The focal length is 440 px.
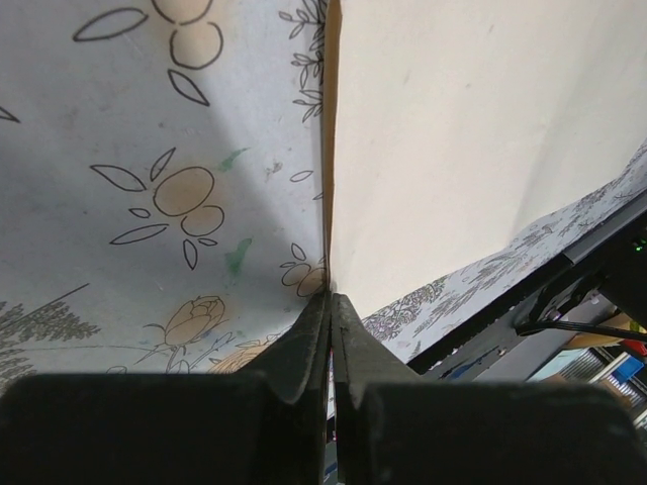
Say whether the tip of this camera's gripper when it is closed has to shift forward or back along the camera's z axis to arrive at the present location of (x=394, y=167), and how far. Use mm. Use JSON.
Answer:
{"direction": "back", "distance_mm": 28}

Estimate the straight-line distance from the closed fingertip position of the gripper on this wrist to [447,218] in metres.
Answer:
0.054

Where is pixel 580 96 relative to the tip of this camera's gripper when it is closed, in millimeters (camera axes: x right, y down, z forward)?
(93, -74, 8)

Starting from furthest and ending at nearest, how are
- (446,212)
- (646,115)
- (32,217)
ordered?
1. (646,115)
2. (446,212)
3. (32,217)

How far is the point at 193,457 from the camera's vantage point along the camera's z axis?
0.099ft

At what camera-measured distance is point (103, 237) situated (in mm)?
86

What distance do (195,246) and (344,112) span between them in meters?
0.046

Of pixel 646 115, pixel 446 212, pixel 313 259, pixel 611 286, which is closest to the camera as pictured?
pixel 313 259

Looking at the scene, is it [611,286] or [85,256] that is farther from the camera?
[611,286]

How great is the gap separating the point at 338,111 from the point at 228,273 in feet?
0.162

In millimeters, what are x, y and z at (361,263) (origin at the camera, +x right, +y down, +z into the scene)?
(13, 7, 146)

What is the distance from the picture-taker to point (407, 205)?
5.47 inches

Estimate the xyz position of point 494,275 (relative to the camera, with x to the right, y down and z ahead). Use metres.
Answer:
(0.098, 0.019, 0.245)

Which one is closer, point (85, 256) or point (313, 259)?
point (85, 256)

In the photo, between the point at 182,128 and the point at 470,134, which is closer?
the point at 182,128

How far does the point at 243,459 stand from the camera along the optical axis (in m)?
0.032

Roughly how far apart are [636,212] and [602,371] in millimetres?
4022

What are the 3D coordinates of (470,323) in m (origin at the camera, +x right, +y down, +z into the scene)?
(0.104, 0.057, 0.302)

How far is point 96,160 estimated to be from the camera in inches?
2.94

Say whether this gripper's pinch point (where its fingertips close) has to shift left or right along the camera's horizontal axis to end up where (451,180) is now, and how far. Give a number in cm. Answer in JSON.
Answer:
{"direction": "right", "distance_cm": 4.0}

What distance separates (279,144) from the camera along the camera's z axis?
0.095m

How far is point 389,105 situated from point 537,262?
0.219 meters

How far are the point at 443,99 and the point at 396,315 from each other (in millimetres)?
113

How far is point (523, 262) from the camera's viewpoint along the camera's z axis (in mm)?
260

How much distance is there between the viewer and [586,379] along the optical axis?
3.576m

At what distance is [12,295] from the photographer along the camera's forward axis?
0.083m

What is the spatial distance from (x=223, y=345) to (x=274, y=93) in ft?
0.267
